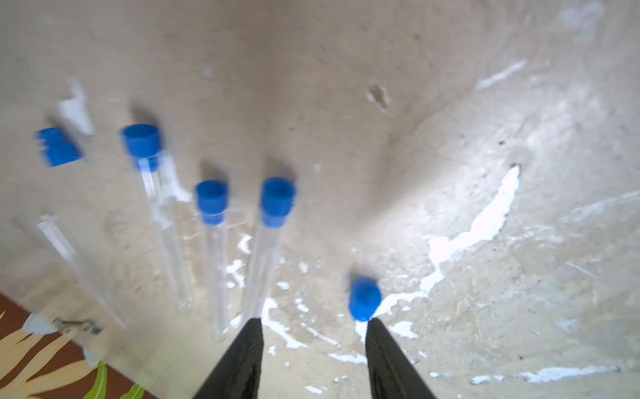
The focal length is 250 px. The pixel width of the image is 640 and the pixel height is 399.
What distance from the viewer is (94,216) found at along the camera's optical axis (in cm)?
19.6

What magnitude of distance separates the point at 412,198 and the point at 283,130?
6.1 centimetres

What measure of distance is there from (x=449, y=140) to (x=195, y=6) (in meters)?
0.10

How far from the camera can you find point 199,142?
0.12 m

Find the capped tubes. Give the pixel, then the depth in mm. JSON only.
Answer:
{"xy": [215, 259], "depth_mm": 175}

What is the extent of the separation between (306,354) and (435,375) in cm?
9.6

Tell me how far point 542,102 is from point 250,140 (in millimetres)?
107

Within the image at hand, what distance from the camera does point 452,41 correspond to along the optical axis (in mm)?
75

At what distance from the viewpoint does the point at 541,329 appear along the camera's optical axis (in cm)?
12.4

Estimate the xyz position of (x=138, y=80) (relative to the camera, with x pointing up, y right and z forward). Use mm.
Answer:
(53, -87, 115)

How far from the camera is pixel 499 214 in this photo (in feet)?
0.33

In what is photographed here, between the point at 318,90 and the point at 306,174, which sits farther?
the point at 306,174

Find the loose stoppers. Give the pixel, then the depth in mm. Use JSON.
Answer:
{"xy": [363, 300], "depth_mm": 138}

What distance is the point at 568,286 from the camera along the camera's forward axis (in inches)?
4.21

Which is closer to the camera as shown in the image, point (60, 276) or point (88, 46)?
point (88, 46)

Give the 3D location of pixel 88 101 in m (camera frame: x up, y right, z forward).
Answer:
(0.051, -0.128, 0.132)

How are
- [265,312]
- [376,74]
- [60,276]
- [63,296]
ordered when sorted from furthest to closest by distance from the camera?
[63,296]
[60,276]
[265,312]
[376,74]

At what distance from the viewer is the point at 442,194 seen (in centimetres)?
10.2

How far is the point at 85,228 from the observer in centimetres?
21.2
